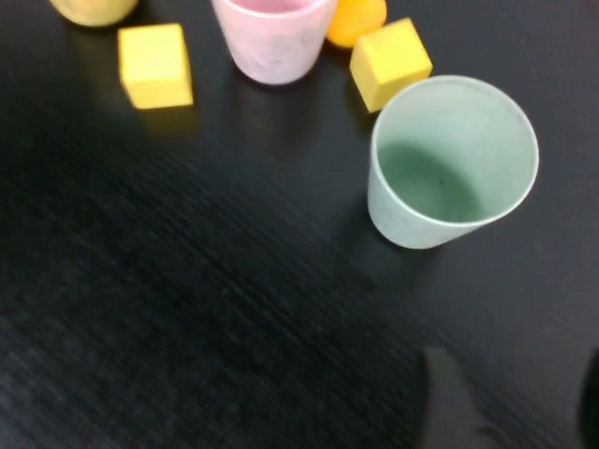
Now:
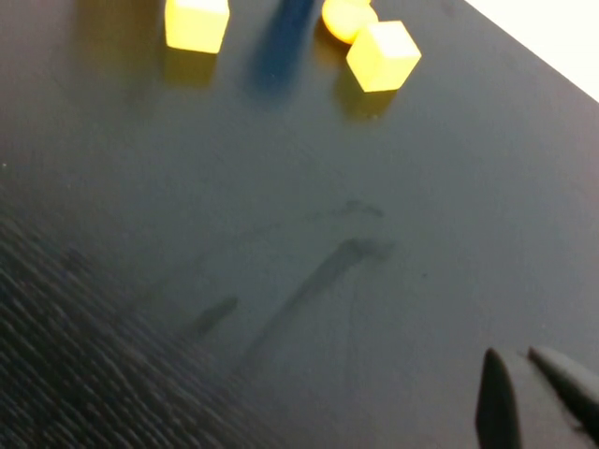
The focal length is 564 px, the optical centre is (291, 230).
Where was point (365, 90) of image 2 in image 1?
[370, 110]
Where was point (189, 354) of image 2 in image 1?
out of view
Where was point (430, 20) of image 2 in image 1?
out of view
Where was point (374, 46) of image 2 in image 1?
[371, 64]
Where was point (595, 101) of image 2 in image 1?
out of view
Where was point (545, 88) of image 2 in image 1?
out of view
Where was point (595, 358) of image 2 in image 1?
out of view
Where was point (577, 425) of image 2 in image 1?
on the gripper
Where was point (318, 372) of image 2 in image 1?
out of view
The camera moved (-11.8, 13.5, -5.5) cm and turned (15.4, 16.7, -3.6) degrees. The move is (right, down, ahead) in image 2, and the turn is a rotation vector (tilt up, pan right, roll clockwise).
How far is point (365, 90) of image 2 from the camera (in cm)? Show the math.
Same point in image 1: (370, 110)
Lens distortion: small
Corrected for the turn = (370, 110) rotated by (-15.4, -16.7, 3.6) degrees = (206, 264)
Disparity in y = 264 − 90 = 174 px
Pixels from centre = 264 − 230 = 34 px
Depth = (focal length × move down − pixels from centre × move ahead) ÷ disparity = (564 × 13.5 − 34 × (-5.5)) ÷ 174 = (7614 − (-187)) ÷ 174 = 7801 ÷ 174 = 44.8 cm
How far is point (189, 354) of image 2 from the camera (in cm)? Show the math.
Same point in image 1: out of view, so can't triangulate
Estimated depth ≈ 28.8 cm
